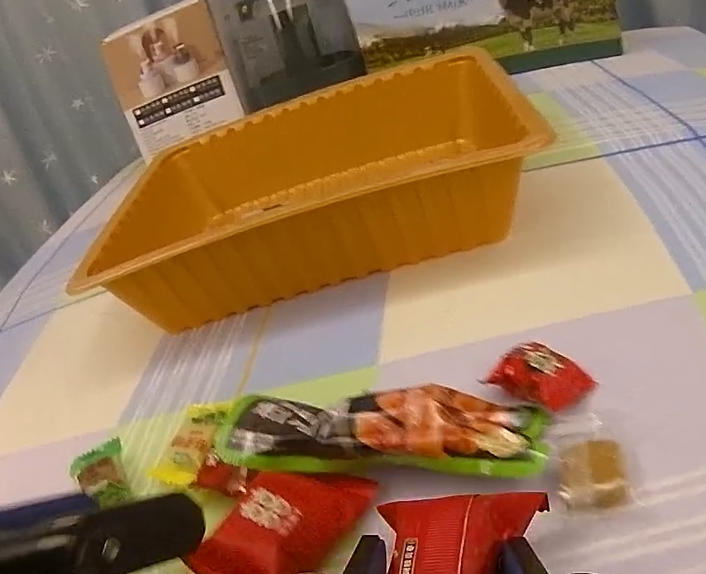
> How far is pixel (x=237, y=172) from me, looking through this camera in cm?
approximately 49.6 cm
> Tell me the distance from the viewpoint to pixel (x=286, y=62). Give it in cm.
approximately 64.4 cm
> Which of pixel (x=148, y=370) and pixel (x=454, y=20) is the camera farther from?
pixel (x=454, y=20)
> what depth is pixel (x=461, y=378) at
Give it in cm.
approximately 25.6 cm
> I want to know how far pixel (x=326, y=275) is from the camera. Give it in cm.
approximately 34.9 cm
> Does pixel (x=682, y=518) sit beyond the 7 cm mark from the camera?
yep
